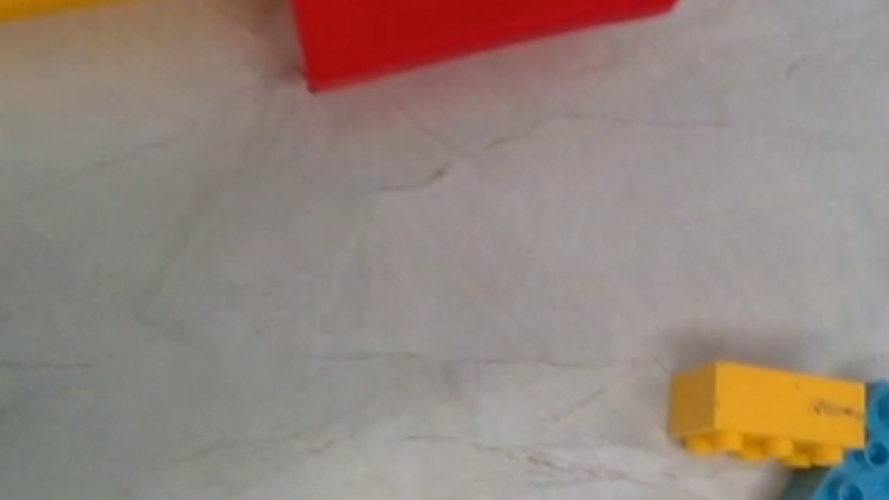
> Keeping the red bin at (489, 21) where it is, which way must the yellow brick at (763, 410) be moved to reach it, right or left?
left
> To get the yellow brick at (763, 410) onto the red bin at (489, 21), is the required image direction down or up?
up
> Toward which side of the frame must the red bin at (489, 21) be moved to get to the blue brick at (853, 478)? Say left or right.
right
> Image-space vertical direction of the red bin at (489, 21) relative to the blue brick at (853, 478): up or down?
up
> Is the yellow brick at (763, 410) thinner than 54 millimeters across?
Yes.
